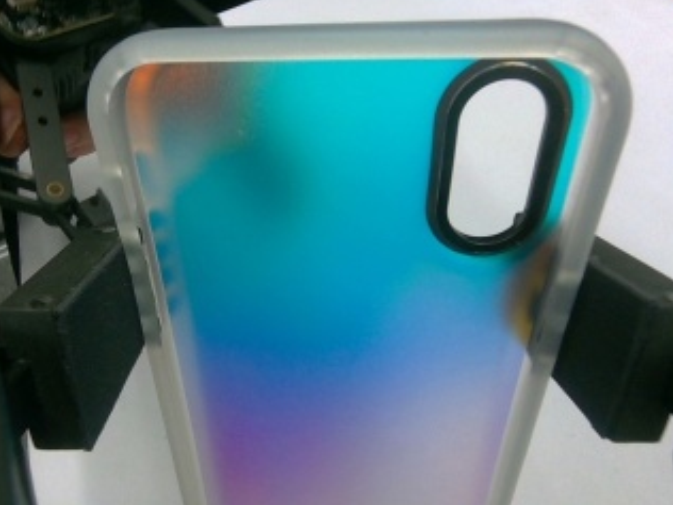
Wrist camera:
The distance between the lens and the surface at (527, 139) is 295 mm.
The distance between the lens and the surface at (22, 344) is 60 mm.
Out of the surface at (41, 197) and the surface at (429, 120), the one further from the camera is the surface at (41, 197).
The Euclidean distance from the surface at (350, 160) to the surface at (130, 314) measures 47 mm.
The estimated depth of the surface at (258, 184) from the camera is 72 mm.
